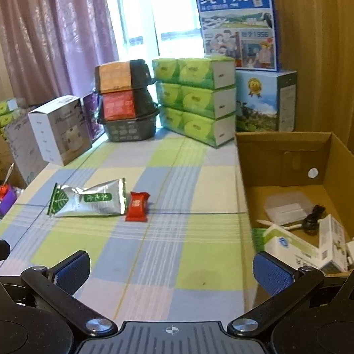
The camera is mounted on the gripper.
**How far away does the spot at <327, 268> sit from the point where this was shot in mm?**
Around 273 mm

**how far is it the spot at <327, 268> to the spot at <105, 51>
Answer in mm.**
Around 1689 mm

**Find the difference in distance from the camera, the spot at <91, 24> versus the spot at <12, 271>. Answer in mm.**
Around 988 mm

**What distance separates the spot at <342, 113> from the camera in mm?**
Around 741 mm

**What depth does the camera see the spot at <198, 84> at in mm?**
Around 635 mm

